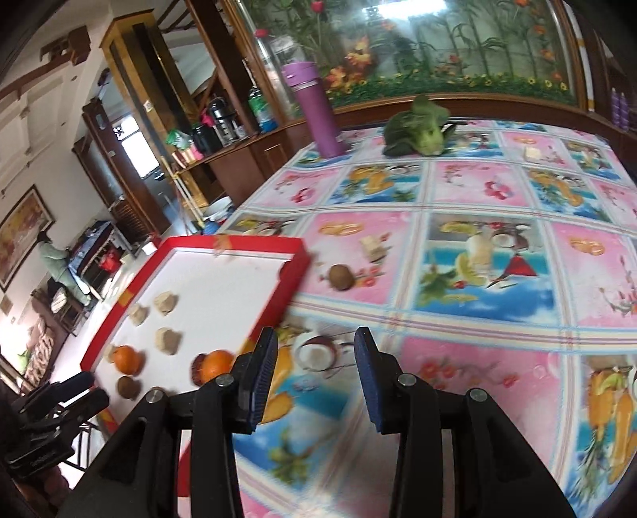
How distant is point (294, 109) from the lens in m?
1.252

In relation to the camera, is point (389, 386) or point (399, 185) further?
point (399, 185)

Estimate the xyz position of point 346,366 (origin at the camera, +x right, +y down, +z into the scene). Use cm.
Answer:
(2.1, 6.8, 16.2)

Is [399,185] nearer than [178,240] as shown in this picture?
Yes

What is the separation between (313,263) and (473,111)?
3.889 ft

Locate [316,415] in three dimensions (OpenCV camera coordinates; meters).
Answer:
(0.000, 0.096, 0.142)

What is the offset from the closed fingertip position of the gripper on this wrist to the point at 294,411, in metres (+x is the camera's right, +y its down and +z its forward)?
(-0.016, 0.061, 0.019)

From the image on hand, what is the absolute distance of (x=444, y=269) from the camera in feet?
0.620

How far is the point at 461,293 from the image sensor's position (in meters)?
0.168

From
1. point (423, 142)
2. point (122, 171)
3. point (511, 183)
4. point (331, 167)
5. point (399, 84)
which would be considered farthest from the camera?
point (122, 171)

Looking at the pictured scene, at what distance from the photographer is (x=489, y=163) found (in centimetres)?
27.9

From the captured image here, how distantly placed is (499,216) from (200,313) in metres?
0.340

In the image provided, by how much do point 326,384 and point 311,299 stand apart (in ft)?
0.270

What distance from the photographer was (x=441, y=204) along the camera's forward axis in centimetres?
24.9

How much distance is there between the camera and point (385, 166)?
0.365 m

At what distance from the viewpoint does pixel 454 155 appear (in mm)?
328

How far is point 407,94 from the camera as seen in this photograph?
3.123 ft

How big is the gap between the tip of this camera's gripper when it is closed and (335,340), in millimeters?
56

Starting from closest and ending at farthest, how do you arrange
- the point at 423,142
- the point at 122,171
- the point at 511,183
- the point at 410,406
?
1. the point at 410,406
2. the point at 511,183
3. the point at 423,142
4. the point at 122,171

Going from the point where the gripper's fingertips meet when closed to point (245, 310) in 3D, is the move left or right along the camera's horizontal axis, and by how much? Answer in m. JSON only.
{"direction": "left", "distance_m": 0.069}

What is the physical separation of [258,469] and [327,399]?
2.81 inches

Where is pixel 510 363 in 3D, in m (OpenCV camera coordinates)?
(0.128, 0.061, 0.114)

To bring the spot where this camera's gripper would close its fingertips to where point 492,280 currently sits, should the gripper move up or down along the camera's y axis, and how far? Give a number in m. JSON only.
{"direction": "up", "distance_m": 0.028}

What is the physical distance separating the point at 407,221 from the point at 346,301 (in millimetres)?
114

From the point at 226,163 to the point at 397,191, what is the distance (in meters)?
1.487

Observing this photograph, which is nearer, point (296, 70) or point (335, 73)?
point (296, 70)

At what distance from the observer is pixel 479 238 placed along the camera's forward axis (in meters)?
0.195
